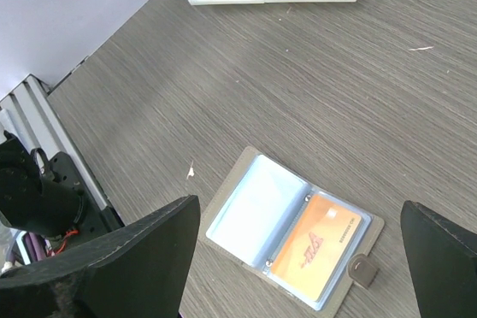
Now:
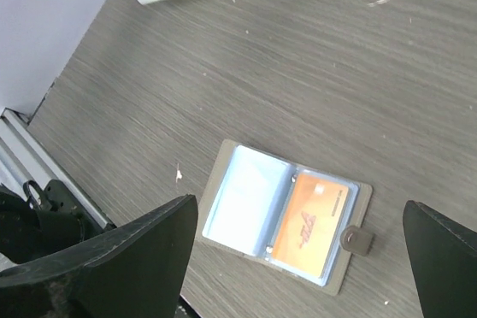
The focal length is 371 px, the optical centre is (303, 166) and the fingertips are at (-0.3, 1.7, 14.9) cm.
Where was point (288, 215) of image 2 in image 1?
[295, 233]
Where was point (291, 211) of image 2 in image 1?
[299, 230]
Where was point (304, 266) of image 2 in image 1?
[302, 286]
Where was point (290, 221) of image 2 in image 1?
[296, 239]
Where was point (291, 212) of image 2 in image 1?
[298, 230]
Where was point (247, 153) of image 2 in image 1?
[267, 164]
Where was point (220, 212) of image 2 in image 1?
[228, 216]
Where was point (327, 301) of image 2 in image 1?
out of view
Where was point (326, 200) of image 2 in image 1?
[337, 225]
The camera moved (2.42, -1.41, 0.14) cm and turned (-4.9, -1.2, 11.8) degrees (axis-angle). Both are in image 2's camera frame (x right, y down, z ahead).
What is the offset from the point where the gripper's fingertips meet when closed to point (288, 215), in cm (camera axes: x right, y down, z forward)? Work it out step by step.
Same point in image 1: (295, 233)
Lens distortion: small
With the camera's turn undone = (295, 233) rotated by (4.9, 1.2, -11.8) degrees = (313, 200)
Shift in x = 313 - 288 = 25 px
Pixels from centre = 313 - 303 = 10 px
Depth = (focal length * move right - pixels from centre * move ahead) / shift = (371 * 2.42 - 10 * 0.14) / 25 = (897.82 - 1.4) / 25 = 896.42 / 25 = 35.9 cm
Right of the camera = (x - centre x) * depth / focal length = (288 - 303) * 35.9 / 371 = -1.5 cm
Down from the camera = (y - centre y) * depth / focal length = (215 - 166) * 35.9 / 371 = 4.7 cm
Offset = (right, down, depth) - fingertips = (-1.5, 4.7, 35.9) - (-0.3, 1.7, 14.9) = (-1.2, 3.0, 21.0) cm
If I closed now, would that point be between the fingertips? no
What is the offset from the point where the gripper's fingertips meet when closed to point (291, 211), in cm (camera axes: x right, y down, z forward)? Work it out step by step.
Same point in image 1: (299, 230)
Lens distortion: small
With the camera's turn undone = (299, 230) rotated by (4.9, 1.2, -11.8) degrees = (317, 197)
Shift in x = 317 - 291 = 26 px
Pixels from centre = 317 - 303 = 14 px
Depth = (focal length * move right - pixels from centre * move ahead) / shift = (371 * 2.42 - 14 * 0.14) / 26 = (897.82 - 1.96) / 26 = 895.86 / 26 = 34.5 cm
Right of the camera = (x - centre x) * depth / focal length = (291 - 303) * 34.5 / 371 = -1.1 cm
Down from the camera = (y - centre y) * depth / focal length = (211 - 166) * 34.5 / 371 = 4.2 cm
Offset = (right, down, depth) - fingertips = (-1.1, 4.2, 34.5) - (-0.3, 1.7, 14.9) = (-0.8, 2.5, 19.6) cm
If I closed now, would that point be between the fingertips? no
